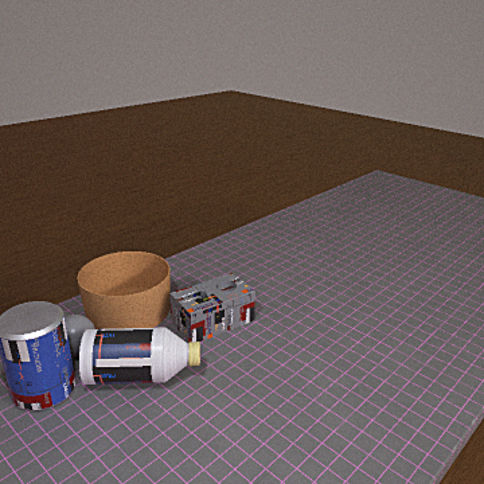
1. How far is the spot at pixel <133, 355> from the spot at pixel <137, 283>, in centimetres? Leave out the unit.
24
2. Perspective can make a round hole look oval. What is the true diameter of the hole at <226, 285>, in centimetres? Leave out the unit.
3
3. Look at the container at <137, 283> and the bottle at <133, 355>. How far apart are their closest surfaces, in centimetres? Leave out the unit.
5
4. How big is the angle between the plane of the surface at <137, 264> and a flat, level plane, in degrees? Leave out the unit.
87
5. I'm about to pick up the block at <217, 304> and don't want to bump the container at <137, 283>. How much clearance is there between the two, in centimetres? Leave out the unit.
1
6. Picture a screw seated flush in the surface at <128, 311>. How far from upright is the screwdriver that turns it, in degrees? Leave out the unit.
87
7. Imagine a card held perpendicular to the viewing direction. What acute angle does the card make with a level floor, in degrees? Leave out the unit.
63
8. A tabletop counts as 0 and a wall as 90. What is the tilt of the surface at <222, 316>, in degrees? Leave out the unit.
90
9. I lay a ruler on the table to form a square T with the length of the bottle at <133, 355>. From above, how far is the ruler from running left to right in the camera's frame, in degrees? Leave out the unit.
87
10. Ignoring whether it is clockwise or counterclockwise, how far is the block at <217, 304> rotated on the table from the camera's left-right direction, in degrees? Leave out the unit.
34
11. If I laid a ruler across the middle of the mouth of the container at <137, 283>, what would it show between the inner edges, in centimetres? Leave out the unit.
13
